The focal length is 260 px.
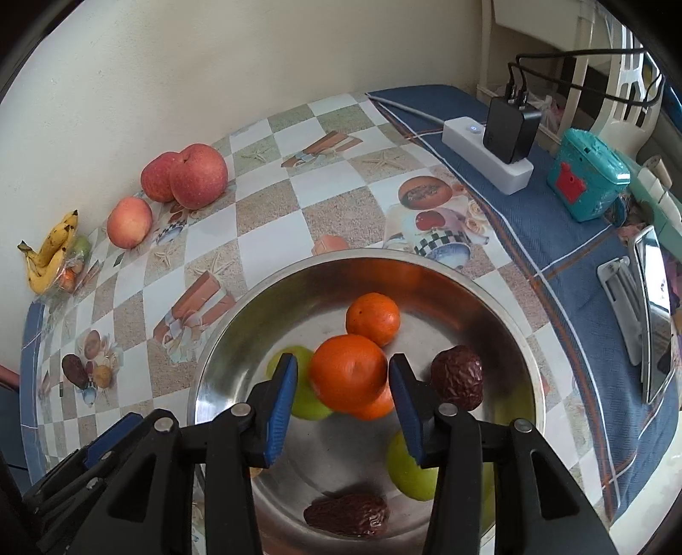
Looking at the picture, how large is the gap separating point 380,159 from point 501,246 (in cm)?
15.2

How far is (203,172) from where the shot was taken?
0.24 meters

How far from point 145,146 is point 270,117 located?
22.1 centimetres

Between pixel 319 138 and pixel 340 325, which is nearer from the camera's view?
pixel 340 325

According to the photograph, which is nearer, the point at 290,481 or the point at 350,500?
the point at 350,500

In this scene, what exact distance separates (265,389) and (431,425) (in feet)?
0.20

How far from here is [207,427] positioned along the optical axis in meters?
0.07

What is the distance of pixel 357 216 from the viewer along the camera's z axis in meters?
0.22

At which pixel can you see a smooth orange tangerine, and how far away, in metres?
(347, 372), 0.112 metres

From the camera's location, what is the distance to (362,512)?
0.361ft

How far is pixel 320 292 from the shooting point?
0.19m

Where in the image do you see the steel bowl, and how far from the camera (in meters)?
(426, 273), 0.168 meters

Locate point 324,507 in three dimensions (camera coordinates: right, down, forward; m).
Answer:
(-0.010, 0.134, 0.124)

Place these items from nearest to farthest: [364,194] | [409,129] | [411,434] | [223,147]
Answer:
1. [411,434]
2. [364,194]
3. [409,129]
4. [223,147]

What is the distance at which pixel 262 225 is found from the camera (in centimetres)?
23.4

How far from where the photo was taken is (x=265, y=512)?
0.13 m

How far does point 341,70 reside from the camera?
0.31 m

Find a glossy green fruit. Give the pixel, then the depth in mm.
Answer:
(304,399), 149 mm

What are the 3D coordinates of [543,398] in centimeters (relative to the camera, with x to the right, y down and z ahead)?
(12.5, 6.4, 11.4)

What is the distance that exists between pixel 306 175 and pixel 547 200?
273 mm
